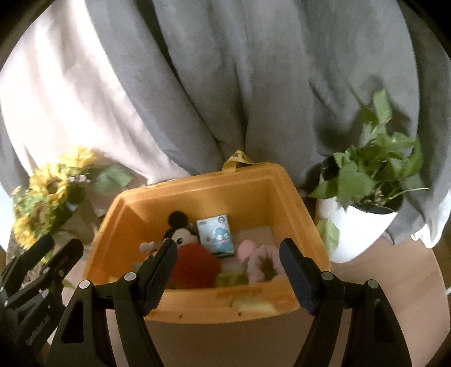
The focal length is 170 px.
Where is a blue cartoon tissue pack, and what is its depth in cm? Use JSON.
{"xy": [216, 234], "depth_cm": 27.5}
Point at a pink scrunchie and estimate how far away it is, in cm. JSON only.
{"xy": [260, 261], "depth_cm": 22.8}
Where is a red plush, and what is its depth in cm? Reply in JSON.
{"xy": [194, 267], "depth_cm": 22.4}
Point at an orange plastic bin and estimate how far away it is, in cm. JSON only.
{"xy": [287, 192], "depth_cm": 21.3}
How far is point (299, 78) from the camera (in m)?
0.17
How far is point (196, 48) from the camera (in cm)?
17.5
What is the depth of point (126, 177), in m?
0.31
